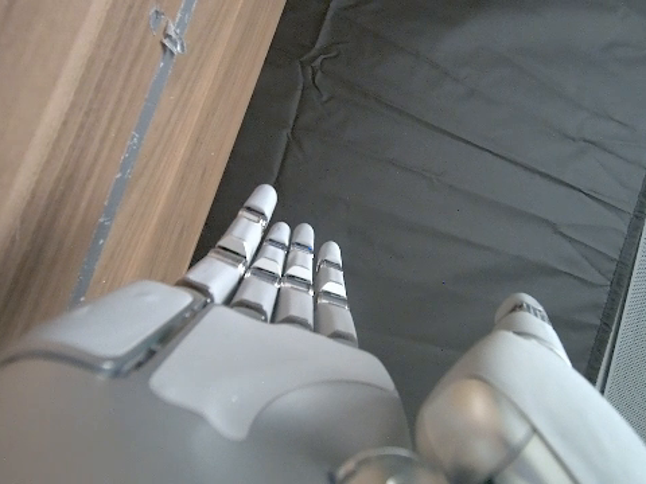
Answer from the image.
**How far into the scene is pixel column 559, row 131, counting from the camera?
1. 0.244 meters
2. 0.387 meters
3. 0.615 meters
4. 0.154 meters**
3

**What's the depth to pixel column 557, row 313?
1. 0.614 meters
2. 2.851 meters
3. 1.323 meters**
1

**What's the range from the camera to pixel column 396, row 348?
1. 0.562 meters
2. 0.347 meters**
1

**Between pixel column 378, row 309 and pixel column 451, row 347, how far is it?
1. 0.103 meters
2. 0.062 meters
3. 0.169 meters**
3

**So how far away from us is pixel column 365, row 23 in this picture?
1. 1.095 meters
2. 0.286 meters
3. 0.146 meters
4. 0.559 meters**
4

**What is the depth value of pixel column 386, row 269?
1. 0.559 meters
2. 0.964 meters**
1

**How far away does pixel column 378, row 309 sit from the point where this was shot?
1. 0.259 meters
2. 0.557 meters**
2

